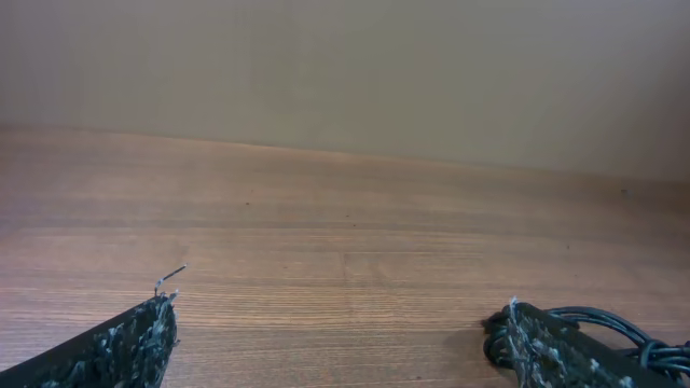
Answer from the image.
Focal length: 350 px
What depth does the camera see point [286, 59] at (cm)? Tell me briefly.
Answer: That's 54.8 centimeters.
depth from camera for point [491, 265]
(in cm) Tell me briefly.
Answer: Approximately 41.1 centimeters.
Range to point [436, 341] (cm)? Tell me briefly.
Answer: The camera is 30.5 centimeters from point [436, 341].
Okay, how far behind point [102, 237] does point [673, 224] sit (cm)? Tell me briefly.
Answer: Just about 23.0 centimeters.
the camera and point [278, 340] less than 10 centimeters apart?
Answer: no
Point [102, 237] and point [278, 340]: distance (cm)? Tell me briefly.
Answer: The distance is about 21.8 centimeters.
